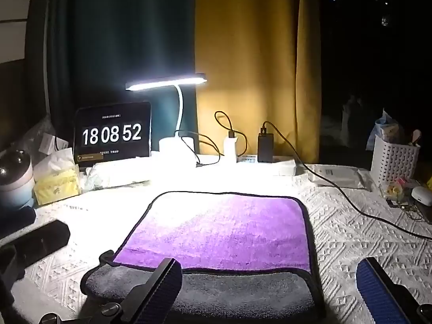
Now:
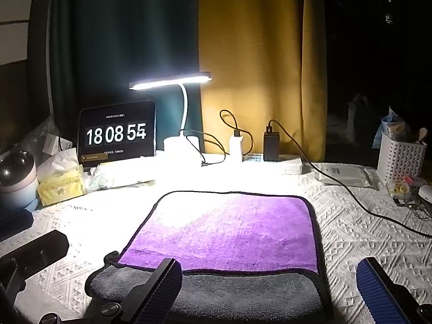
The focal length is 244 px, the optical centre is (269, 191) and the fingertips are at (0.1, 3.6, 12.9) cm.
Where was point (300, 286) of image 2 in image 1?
[293, 285]
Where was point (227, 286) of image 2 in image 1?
[220, 285]
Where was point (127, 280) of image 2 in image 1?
[122, 279]
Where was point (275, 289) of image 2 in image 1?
[267, 288]
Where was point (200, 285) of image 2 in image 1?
[194, 284]
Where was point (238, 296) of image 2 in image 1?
[231, 295]
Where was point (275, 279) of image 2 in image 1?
[268, 278]
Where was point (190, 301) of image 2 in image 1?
[184, 299]
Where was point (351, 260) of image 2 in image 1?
[343, 260]
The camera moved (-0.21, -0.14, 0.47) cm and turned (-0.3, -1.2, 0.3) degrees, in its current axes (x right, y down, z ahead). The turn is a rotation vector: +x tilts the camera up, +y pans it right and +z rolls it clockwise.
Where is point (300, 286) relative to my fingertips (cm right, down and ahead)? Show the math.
In image 1: (293, 285)
Lens distortion: small
Corrected for the turn = (293, 285) rotated by (0.3, 1.2, -0.3) degrees = (299, 284)
Parallax in y = 284 - 286 = -2 px, too small to triangulate
Estimated depth: about 27.5 cm
Right of the camera: about 3.7 cm
Down from the camera: about 11.4 cm
Offset = (right, down, depth) - fingertips = (3.7, 11.4, 27.5) - (0.1, 3.6, 12.9) = (3.6, 7.8, 14.6) cm
Between the fingers? no
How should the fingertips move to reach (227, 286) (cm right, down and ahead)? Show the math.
In image 1: (220, 285)
Lens distortion: small
Corrected for the turn = (220, 285) rotated by (0.3, 1.2, -0.3) degrees = (226, 283)
Parallax in y = 283 - 286 = -3 px, too small to triangulate
Estimated depth: about 27.7 cm
Right of the camera: about -5.2 cm
Down from the camera: about 11.6 cm
Offset = (right, down, depth) - fingertips = (-5.2, 11.6, 27.7) - (0.1, 3.6, 12.9) = (-5.3, 8.0, 14.8) cm
Between the fingers? no
